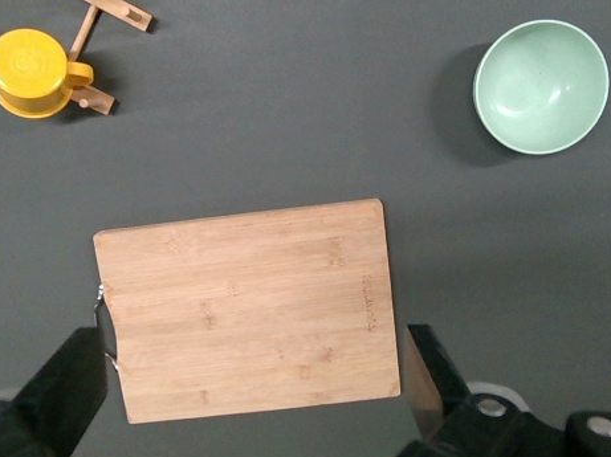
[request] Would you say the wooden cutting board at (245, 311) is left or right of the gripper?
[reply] left
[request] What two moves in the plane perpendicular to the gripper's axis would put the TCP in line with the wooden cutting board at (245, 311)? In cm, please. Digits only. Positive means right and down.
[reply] [-4.0, 14.6]
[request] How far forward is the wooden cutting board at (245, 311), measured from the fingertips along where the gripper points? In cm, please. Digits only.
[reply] 41.9
